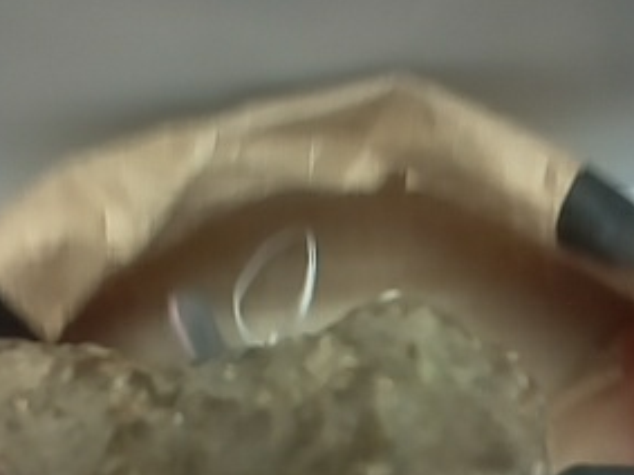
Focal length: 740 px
From the camera, how far is the point at column 330, row 283? Roughly is fine.
23 centimetres
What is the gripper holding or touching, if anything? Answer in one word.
Unclear
What's the z-distance of the spot at column 146, row 193 from the camera? Roughly is fine.
16 centimetres
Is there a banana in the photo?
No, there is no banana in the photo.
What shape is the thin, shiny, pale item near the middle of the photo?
An oval loop
is the point at column 449, row 292 more distant from the lens than the point at column 90, row 211
Return a boolean.
True
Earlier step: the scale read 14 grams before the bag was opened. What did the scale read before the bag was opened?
The scale read 14 grams.
